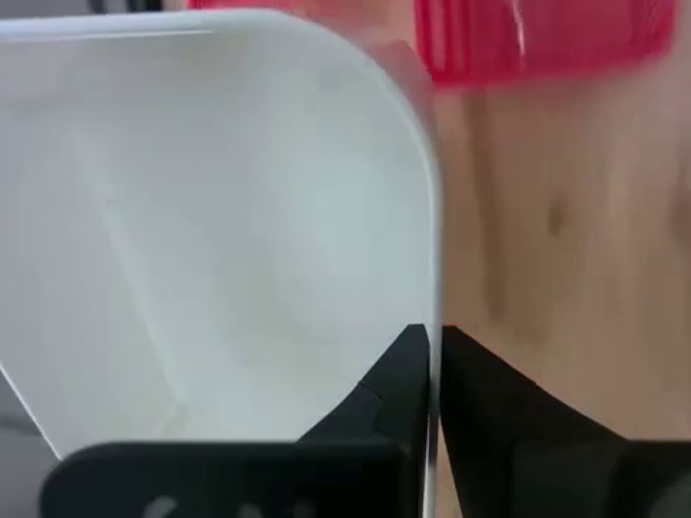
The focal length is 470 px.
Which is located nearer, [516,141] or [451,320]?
[516,141]

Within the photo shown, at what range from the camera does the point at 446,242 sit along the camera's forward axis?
306 mm

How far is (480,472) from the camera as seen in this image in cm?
6.8

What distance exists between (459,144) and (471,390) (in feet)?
0.786

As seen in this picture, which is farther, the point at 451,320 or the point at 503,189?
the point at 451,320

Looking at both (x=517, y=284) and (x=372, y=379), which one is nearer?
(x=372, y=379)

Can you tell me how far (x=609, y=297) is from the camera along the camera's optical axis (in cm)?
26.3

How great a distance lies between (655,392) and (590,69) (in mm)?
192

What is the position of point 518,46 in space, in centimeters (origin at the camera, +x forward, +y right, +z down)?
(25.8, 9.9, -12.1)

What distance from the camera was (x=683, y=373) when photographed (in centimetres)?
25.2

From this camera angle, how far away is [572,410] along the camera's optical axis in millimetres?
63

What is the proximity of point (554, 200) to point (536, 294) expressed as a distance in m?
0.060

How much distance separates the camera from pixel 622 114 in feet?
0.786

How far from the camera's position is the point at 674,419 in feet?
0.853

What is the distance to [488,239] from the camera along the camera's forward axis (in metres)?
0.291

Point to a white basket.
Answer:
(199, 216)

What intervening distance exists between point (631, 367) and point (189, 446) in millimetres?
299

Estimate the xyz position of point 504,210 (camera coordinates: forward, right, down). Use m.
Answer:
(0.283, 0.099, -0.030)
